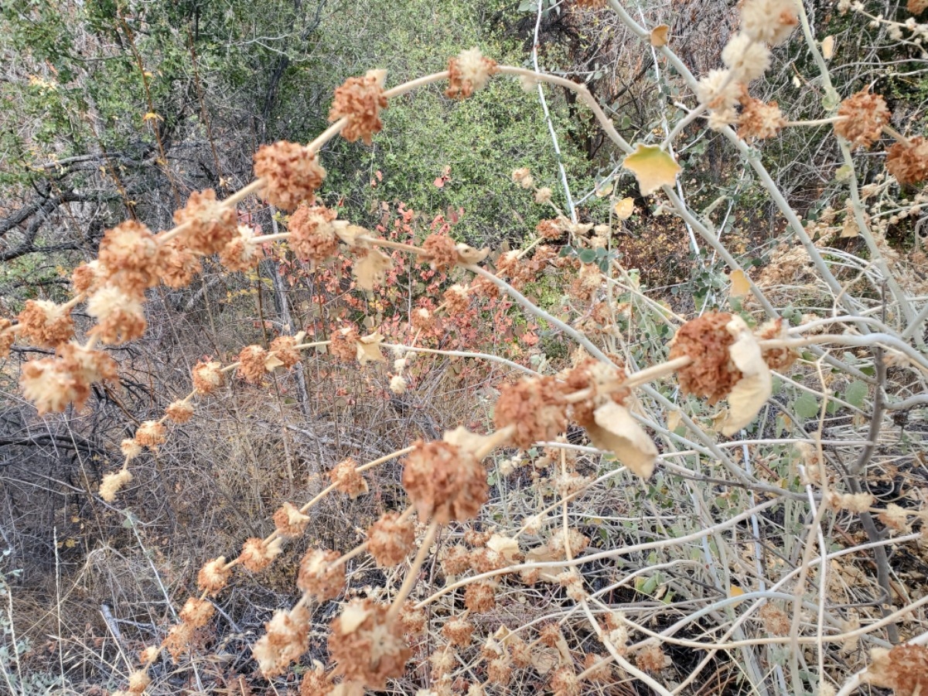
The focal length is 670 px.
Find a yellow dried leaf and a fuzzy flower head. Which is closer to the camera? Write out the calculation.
Yellow dried leaf: pixel (622, 438), depth ~ 17.1 cm
Fuzzy flower head: pixel (360, 106), depth ~ 21.9 cm
Compare the depths: 17.1 < 21.9
Answer: yellow dried leaf
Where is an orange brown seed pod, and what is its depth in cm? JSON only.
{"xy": [706, 356], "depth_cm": 18.0}
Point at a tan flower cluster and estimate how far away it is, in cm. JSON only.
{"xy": [65, 377], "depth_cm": 18.2}
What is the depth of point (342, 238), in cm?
24.9
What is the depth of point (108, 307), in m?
0.189
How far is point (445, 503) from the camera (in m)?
0.162
